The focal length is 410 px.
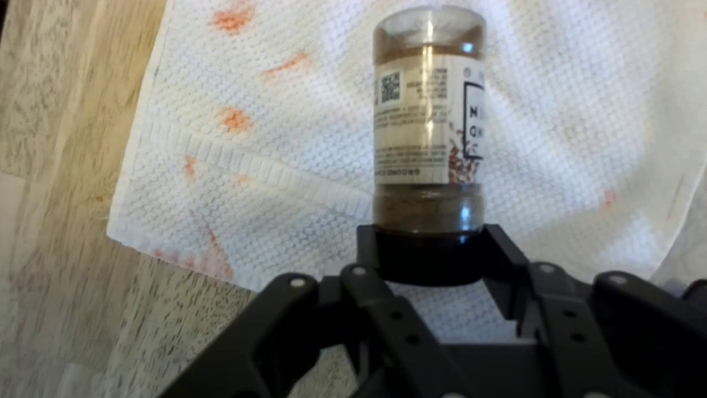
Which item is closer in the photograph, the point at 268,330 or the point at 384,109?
the point at 268,330

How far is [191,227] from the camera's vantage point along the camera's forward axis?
0.742 feet

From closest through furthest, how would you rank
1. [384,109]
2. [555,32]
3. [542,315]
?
[542,315], [384,109], [555,32]

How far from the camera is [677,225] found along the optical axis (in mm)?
218

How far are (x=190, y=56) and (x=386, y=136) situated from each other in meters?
0.124

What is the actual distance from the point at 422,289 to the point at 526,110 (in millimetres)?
112

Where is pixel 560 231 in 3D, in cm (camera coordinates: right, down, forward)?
(11.2, 1.6, 22.2)

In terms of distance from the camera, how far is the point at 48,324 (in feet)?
0.788

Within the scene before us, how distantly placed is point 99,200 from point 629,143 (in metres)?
0.294

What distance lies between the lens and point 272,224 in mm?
223

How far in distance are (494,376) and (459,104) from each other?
10.2cm

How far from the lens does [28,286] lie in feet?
0.780

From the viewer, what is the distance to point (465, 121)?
157 mm

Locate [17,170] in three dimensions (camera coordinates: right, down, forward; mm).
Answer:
(-192, -18, 230)

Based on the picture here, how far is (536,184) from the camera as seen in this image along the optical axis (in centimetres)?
22.0

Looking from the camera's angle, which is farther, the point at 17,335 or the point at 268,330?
the point at 17,335

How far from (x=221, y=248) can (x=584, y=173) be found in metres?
0.203

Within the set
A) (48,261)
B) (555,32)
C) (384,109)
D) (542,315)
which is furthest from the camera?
(48,261)

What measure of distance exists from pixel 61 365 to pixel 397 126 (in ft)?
0.806

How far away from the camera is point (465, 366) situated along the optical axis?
0.291 feet

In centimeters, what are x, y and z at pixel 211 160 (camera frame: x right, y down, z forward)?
(-7.9, -2.3, 22.1)

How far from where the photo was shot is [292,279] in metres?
0.118
